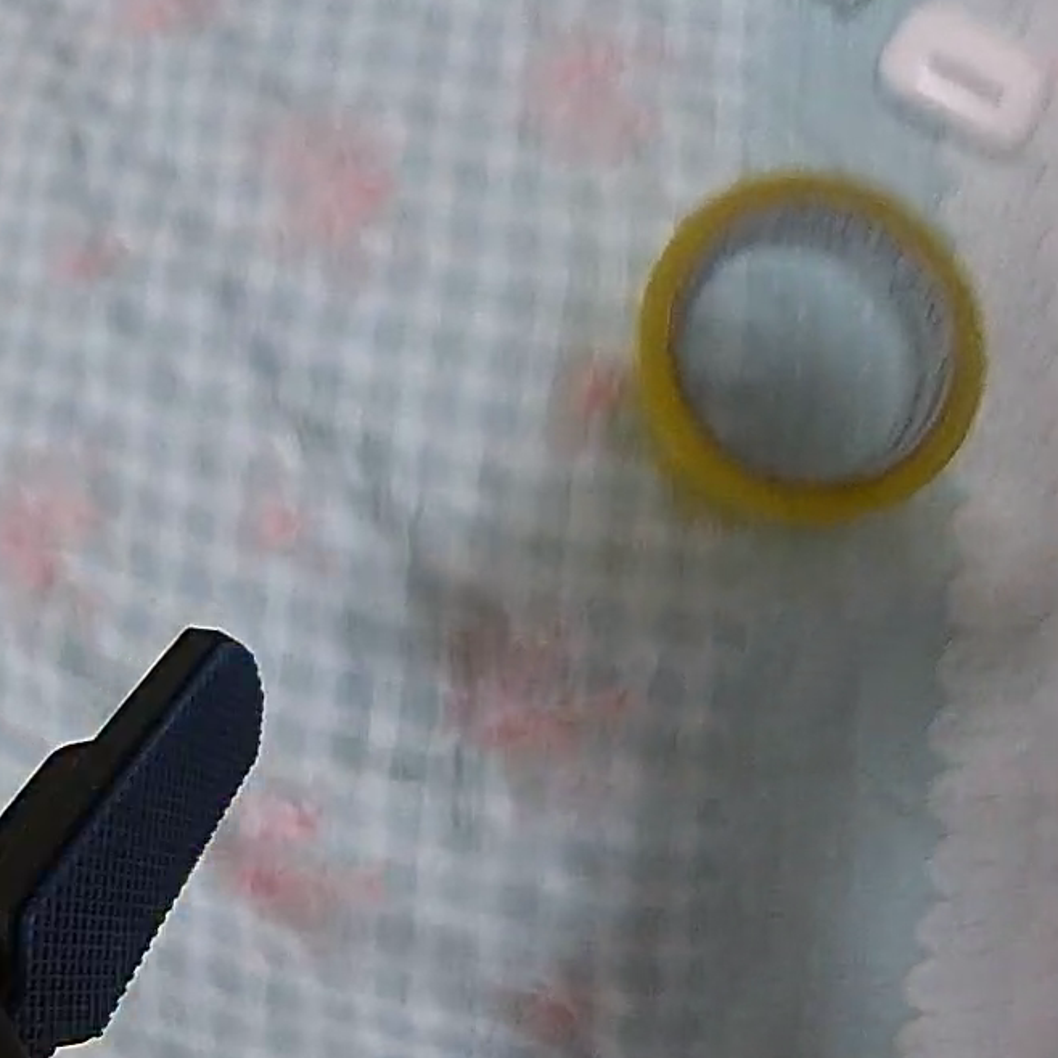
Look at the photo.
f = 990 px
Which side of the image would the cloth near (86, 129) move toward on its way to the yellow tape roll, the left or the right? Right
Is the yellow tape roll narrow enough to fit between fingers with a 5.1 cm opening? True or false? False
